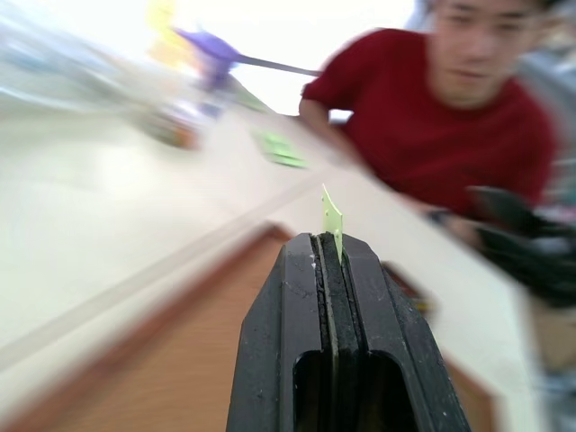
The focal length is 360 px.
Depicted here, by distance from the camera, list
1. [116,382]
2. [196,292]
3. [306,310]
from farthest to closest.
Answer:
[196,292]
[116,382]
[306,310]

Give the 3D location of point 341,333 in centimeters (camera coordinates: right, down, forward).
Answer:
(0.9, 2.0, 6.2)

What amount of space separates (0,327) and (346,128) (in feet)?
2.537

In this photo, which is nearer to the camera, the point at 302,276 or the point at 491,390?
the point at 302,276

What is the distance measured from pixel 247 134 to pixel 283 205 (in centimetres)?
17.4

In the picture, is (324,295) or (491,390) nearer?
(324,295)

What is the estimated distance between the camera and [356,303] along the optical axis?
6.7cm

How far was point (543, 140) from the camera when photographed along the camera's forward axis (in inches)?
29.88

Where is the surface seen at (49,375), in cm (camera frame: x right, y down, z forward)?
(-12.5, 8.3, 18.3)

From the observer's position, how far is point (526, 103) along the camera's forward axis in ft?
2.479

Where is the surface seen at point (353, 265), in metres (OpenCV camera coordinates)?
(0.014, 0.010, 0.074)

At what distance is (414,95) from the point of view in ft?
2.536

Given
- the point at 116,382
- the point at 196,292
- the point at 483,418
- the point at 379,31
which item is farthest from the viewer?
the point at 379,31

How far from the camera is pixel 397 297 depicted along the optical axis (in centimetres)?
7.0

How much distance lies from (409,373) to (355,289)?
0.71 inches

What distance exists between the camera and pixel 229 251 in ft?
1.079

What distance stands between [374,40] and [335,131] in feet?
0.711

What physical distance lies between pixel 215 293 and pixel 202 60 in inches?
18.31

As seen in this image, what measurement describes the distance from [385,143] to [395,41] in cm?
22.3

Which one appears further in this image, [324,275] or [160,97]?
[160,97]

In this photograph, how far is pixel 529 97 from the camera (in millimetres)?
759

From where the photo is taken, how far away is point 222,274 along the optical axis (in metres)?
0.295

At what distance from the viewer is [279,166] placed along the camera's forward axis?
0.541 metres
